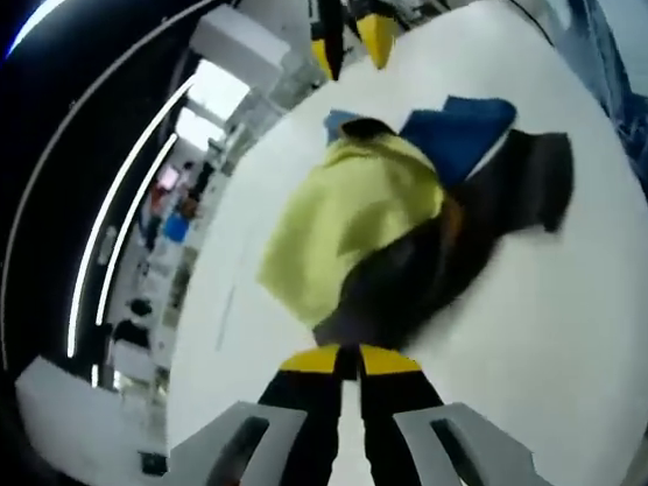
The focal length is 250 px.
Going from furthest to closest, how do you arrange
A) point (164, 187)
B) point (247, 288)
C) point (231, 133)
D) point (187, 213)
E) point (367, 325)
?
1. point (164, 187)
2. point (231, 133)
3. point (187, 213)
4. point (247, 288)
5. point (367, 325)

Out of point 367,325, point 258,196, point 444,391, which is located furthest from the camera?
point 258,196

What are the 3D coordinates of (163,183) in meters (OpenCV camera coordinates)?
(-3.261, -1.171, 4.136)

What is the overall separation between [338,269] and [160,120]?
616.7 cm

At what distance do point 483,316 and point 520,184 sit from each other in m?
0.092

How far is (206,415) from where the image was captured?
1.219 feet

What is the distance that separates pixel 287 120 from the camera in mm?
737

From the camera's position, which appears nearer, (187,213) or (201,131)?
(187,213)

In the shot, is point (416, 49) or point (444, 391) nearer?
point (444, 391)

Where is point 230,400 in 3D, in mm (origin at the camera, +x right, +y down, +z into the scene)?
(-156, 248, 317)

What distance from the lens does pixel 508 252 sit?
0.405ft

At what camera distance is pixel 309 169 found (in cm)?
40.4

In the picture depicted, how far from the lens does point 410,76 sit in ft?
0.977

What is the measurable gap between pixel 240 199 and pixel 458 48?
66.9 cm

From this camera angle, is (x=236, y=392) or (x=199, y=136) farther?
(x=199, y=136)

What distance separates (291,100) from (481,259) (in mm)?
3679

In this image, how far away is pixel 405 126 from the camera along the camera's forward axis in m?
0.229

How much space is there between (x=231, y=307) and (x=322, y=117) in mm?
429

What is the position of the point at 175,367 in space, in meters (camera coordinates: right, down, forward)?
(-0.572, 0.463, 0.723)

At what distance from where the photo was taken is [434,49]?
283 mm

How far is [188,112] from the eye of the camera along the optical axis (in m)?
4.655

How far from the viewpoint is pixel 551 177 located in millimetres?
106

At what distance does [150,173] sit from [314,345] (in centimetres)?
621.0
